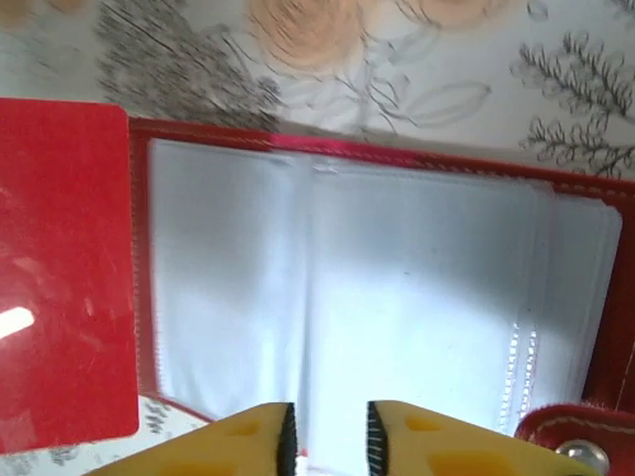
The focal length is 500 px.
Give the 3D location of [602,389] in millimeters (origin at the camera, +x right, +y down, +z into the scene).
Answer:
(63, 33, 107)

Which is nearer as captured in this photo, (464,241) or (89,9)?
(464,241)

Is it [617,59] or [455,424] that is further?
[617,59]

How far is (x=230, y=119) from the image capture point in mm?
154

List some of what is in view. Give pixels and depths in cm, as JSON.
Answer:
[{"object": "credit card", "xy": [24, 298], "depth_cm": 11.2}]

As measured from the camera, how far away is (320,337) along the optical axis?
140mm

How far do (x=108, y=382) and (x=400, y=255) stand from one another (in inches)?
3.09

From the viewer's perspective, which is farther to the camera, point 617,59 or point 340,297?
point 340,297

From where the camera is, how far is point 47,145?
0.10 meters

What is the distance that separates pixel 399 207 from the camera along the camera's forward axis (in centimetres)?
12.1

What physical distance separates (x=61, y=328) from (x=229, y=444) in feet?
0.21

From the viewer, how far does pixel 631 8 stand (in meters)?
0.10

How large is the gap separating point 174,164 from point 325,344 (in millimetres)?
74

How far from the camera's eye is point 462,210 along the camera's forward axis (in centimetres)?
11.3

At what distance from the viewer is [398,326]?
127 mm

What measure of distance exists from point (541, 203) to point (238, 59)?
3.76 inches

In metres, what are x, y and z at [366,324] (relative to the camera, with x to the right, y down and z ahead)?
(0.013, 0.023, 0.132)

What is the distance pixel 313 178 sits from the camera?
0.436 feet
